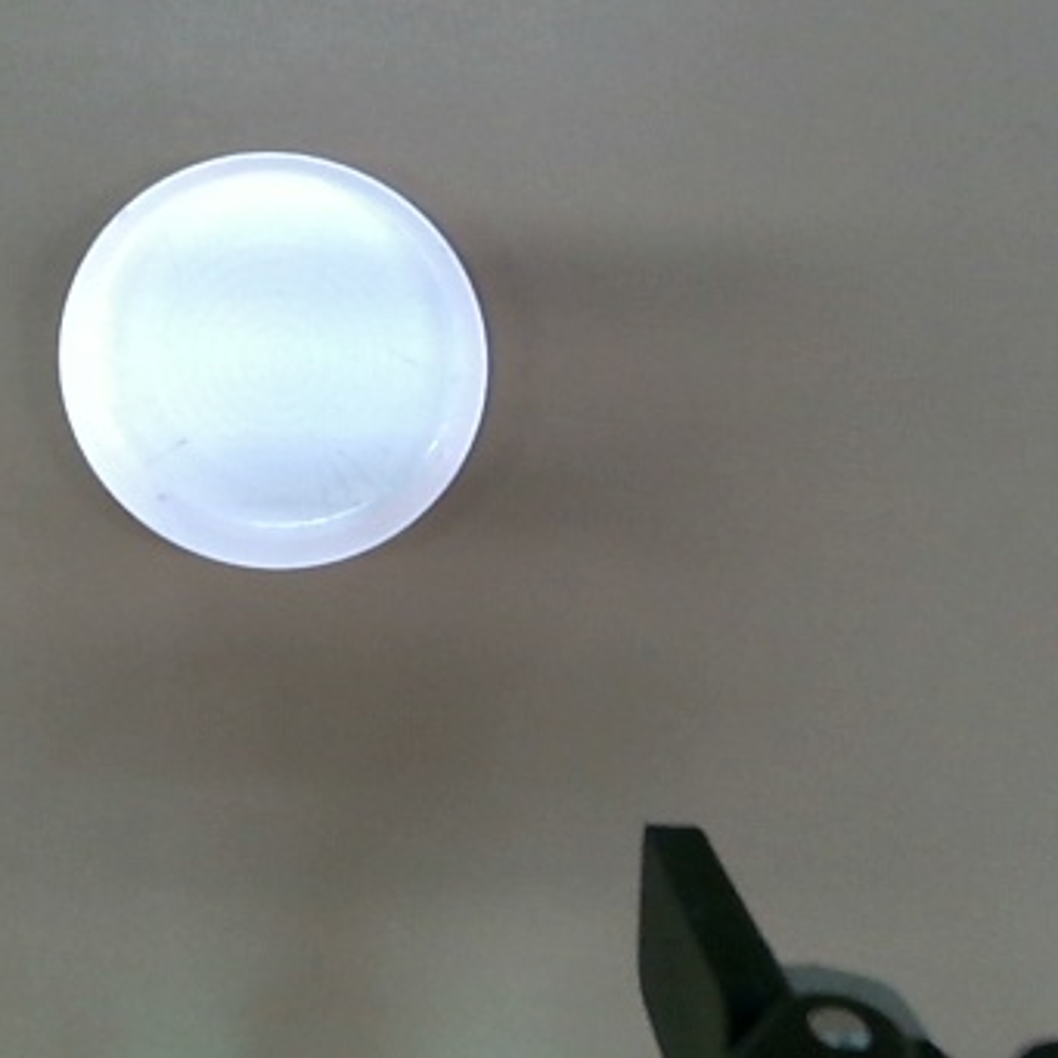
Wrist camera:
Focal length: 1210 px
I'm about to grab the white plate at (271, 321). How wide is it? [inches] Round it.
Somewhere near 7 inches.
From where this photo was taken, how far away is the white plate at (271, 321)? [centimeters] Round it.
Roughly 53 centimeters from the viewpoint.
